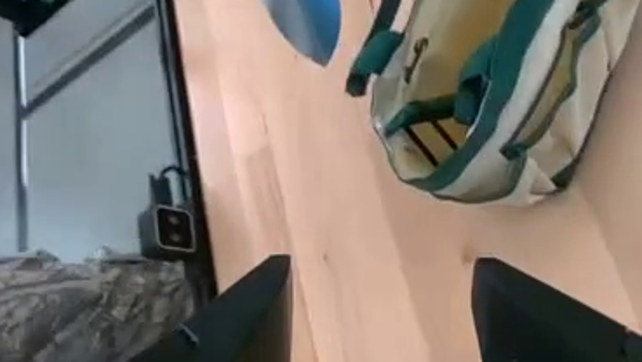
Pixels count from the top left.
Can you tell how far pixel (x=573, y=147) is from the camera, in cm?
35.2 cm
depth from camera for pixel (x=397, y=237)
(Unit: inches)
17.2 in
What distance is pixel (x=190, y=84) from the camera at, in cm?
61.9 cm
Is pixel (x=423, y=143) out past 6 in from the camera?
yes
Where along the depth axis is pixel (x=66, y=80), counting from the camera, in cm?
234.5 cm
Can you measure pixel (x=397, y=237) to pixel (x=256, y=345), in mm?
371 mm
